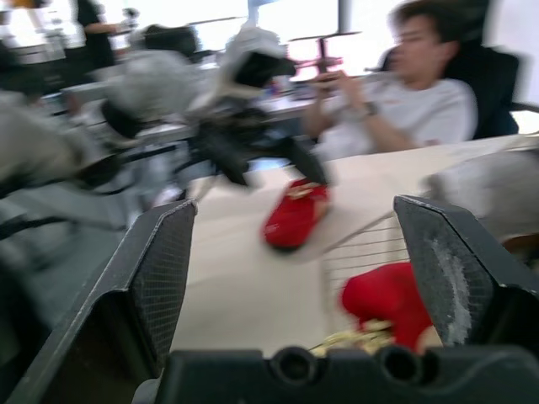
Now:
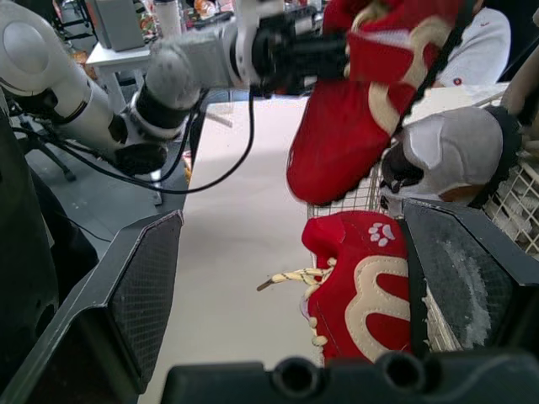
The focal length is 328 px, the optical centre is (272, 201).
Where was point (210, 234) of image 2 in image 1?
[206, 326]
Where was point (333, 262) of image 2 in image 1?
hidden
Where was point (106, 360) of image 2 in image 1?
on the gripper
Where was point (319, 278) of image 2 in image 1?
hidden
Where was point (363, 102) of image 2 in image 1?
moved
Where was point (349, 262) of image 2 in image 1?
hidden
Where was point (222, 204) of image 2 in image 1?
[216, 289]
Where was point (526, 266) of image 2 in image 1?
on the gripper
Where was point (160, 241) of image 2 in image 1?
on the gripper
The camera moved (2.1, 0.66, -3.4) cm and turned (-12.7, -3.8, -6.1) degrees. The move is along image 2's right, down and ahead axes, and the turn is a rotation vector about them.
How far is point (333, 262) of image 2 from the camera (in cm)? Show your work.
Match in image 1: hidden, so can't triangulate
Depth ≈ 21.0 cm
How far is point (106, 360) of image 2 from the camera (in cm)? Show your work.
Match in image 1: it moves with the camera, so can't triangulate
Depth ≈ 6.2 cm
